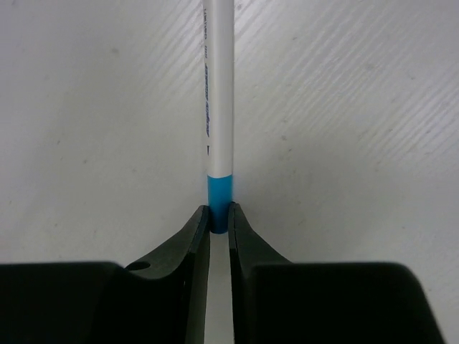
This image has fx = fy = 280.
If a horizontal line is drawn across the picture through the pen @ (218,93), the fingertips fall below it.
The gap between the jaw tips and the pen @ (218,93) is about 0.059 m.
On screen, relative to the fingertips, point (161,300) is lower.
